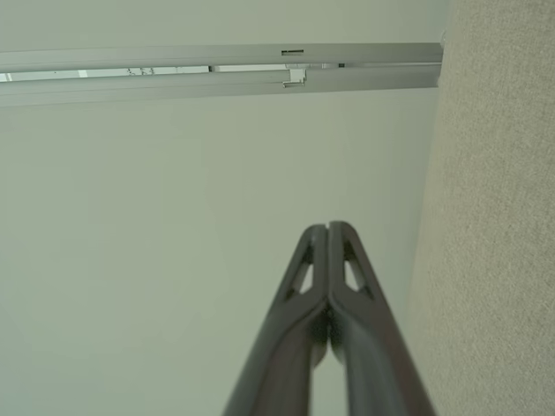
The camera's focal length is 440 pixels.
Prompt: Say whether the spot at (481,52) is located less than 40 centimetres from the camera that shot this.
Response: yep

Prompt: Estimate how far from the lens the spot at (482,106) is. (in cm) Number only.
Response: 30.0

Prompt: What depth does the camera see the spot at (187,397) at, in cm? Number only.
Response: 90.9

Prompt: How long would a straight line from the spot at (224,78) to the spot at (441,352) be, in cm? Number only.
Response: 44.0

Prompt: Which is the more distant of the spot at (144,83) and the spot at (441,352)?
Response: spot at (144,83)

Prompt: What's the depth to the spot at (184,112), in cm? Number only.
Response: 62.9

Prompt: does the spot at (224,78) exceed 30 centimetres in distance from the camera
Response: yep

